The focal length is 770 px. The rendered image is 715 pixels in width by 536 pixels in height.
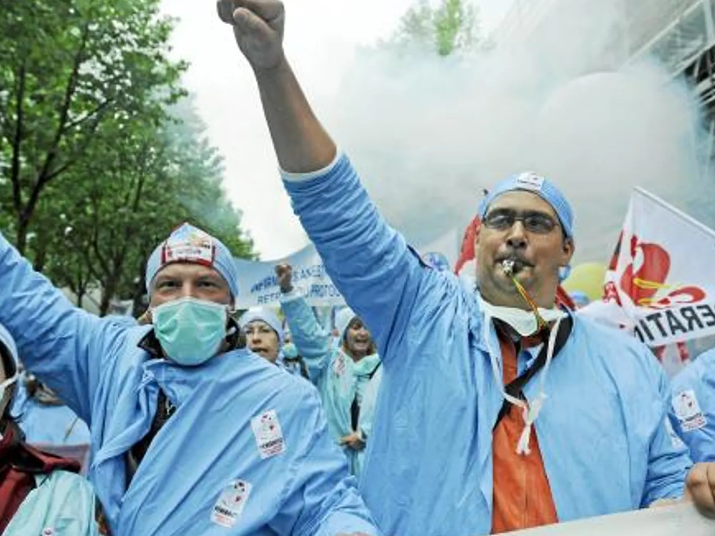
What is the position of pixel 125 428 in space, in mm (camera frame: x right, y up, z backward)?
(-614, -426, -2035)

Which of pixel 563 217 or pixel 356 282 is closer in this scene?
pixel 356 282

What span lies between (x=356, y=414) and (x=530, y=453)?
353cm

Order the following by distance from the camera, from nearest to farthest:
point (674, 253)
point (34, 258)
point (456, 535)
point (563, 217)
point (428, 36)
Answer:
1. point (456, 535)
2. point (563, 217)
3. point (674, 253)
4. point (34, 258)
5. point (428, 36)

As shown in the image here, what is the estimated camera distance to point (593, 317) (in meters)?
5.47

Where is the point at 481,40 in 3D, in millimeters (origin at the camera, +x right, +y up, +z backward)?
(3808, 7000, -23693)

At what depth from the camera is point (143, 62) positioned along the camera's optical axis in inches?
539

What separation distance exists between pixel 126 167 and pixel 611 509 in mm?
16342

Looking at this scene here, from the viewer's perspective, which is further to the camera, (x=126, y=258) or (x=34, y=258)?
(x=126, y=258)

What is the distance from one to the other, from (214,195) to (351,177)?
3213 centimetres

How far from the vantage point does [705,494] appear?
1564 millimetres

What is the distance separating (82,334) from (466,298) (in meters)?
1.16

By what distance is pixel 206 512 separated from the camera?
76.5 inches

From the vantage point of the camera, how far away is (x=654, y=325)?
5.09 meters

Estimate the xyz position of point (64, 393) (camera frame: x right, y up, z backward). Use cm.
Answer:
(-90, -39, -236)

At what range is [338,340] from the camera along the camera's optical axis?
6.61 meters

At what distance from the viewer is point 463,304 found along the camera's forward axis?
2.03m

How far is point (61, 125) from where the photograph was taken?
545 inches

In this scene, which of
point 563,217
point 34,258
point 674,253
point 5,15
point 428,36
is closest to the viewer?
point 563,217

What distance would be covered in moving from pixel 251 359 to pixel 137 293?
83.8ft

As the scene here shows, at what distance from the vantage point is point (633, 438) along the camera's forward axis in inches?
73.7

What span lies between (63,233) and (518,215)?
21292 mm

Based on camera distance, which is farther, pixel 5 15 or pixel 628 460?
pixel 5 15
